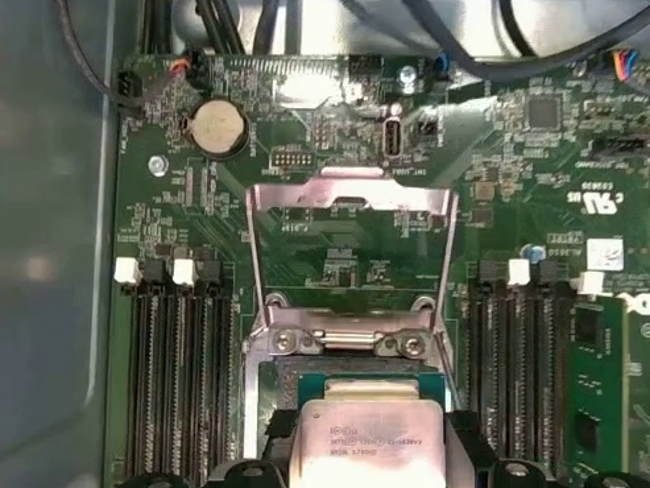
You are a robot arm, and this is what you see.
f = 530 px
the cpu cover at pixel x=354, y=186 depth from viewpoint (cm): 19.2
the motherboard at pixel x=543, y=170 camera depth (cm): 19.2
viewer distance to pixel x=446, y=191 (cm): 18.9
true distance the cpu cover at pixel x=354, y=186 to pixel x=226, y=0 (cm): 9.7
